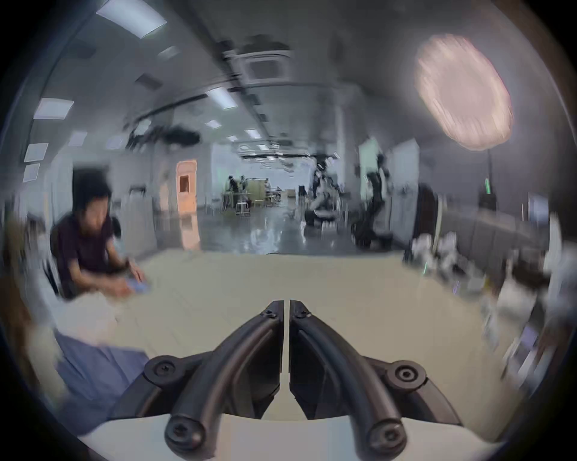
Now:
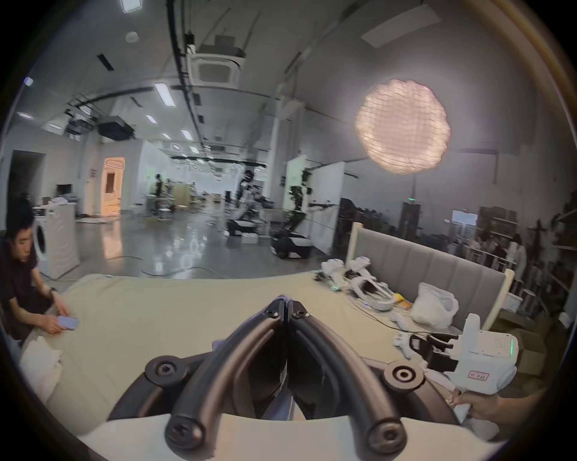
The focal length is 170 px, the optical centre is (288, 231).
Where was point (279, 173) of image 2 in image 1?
[352, 162]
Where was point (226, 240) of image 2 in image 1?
[303, 230]
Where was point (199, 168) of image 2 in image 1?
[270, 165]
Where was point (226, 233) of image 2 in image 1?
[304, 224]
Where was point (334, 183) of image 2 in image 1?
[410, 167]
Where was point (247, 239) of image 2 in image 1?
[326, 230]
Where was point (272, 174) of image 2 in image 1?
[345, 163]
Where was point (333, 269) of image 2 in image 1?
[422, 249]
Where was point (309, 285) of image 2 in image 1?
[399, 263]
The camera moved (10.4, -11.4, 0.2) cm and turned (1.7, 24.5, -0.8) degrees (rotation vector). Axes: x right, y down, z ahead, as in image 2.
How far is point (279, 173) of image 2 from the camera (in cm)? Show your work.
Same point in image 1: (352, 162)
Lens distortion: too large to triangulate
Estimated depth ≈ 570.3 cm
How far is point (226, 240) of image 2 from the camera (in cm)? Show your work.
Same point in image 1: (303, 230)
Lens distortion: small
With the camera's turn undone = (303, 230) rotated by (-1.7, -24.5, 0.8) degrees = (228, 235)
Shift in y = 235 − 240 = -5 px, too small to triangulate
Estimated depth ≈ 362.1 cm
